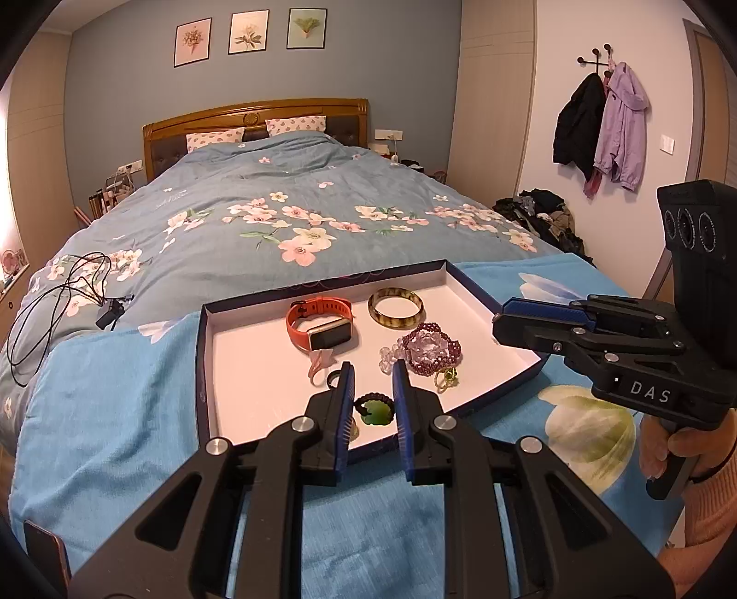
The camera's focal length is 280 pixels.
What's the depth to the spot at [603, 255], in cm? 122.8 centimeters
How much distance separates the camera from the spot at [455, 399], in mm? 223 millimeters
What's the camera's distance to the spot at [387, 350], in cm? 25.3 centimeters
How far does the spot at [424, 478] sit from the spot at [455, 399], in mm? 171 millimeters
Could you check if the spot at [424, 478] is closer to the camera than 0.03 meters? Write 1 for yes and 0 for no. 0
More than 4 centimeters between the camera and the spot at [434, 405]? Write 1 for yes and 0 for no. 1
